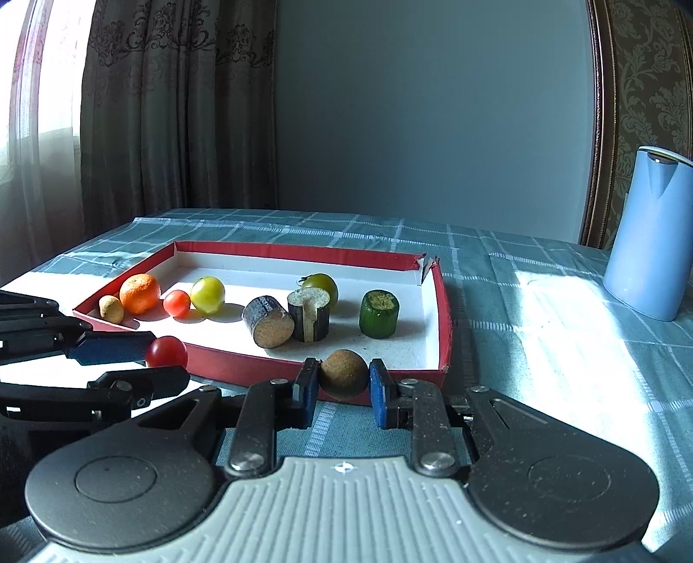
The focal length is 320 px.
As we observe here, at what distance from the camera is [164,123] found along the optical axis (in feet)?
2.583

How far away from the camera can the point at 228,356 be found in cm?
19.1

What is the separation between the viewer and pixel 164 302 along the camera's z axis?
0.900 feet

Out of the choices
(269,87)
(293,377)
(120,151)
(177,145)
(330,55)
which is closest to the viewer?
(293,377)

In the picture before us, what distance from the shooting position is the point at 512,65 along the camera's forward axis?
2.462ft

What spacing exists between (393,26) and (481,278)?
42.33 inches

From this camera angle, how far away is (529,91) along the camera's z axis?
0.758 metres

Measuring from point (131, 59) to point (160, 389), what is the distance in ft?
3.484

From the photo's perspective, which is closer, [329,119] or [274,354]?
[274,354]

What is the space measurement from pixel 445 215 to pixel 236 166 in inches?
32.62

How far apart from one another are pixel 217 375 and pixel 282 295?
0.136 meters

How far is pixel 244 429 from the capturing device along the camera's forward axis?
68 millimetres

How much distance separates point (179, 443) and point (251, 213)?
648mm

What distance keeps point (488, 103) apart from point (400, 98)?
1.021 feet

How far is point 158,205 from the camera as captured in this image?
2.864ft

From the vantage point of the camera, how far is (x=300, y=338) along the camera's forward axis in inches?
10.13

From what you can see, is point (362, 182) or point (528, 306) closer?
point (528, 306)

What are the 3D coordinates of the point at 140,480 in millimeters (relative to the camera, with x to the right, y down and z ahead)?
(-38, 36, 44)

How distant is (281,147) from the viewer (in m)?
1.298

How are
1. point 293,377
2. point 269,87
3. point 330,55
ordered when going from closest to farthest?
point 293,377 → point 330,55 → point 269,87

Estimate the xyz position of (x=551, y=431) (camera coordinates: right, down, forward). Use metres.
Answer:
(0.048, 0.033, 0.058)

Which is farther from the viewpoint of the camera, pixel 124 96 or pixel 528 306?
pixel 124 96

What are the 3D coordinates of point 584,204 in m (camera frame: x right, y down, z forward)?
(0.734, -0.259, 0.761)
